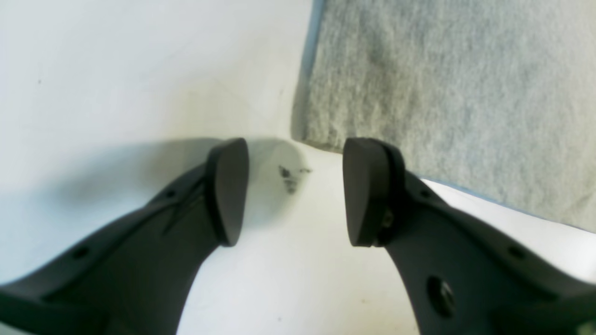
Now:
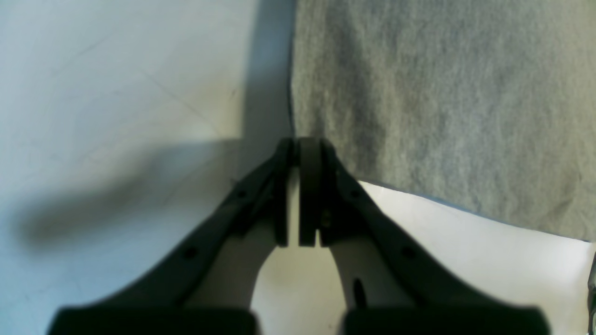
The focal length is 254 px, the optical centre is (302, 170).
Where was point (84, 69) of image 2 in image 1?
[164, 73]
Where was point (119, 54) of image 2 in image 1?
[191, 61]
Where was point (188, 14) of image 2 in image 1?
[245, 25]
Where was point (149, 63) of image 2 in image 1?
[215, 68]
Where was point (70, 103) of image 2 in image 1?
[154, 101]
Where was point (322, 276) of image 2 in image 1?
[354, 253]
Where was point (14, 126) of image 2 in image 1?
[112, 120]
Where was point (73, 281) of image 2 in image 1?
hidden
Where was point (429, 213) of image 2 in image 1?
[451, 202]
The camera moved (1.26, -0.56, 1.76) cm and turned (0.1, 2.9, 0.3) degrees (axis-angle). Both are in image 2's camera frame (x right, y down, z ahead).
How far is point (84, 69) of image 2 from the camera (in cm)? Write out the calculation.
In image 1: (164, 73)
Lens distortion: small
With the camera's turn undone = (164, 73) rotated by (-0.1, -2.9, -0.3) degrees = (146, 71)
Shift in x = 146 - 84 = 62 px
Pixels from centre = 146 - 302 = -156 px
Depth = (focal length * move right - pixels from centre * move ahead) / shift = (254 * 1.26 - (-156) * 1.76) / 62 = (320.04 - (-274.56)) / 62 = 594.6 / 62 = 9.6 cm
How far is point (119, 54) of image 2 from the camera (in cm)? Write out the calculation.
In image 1: (191, 61)
Lens distortion: small
With the camera's turn undone = (191, 61) rotated by (-0.1, -2.9, -0.3) degrees = (175, 60)
Shift in x = 175 - 119 = 56 px
Pixels from centre = 175 - 302 = -127 px
Depth = (focal length * move right - pixels from centre * move ahead) / shift = (254 * 1.26 - (-127) * 1.76) / 56 = (320.04 - (-223.52)) / 56 = 543.56 / 56 = 9.7 cm
